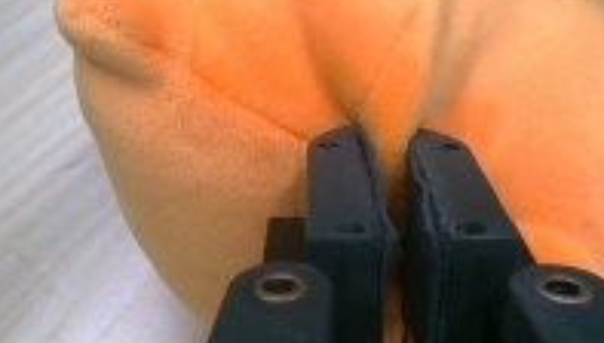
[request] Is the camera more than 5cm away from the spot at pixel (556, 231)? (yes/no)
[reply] Yes
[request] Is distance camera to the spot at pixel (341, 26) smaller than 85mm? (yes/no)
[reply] No
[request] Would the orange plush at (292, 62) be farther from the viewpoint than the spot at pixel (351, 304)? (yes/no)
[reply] Yes
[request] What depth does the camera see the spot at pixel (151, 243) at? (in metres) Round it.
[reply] 0.13m
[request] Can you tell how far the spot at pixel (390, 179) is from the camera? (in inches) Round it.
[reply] 4in
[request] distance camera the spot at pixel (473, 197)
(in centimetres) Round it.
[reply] 9cm
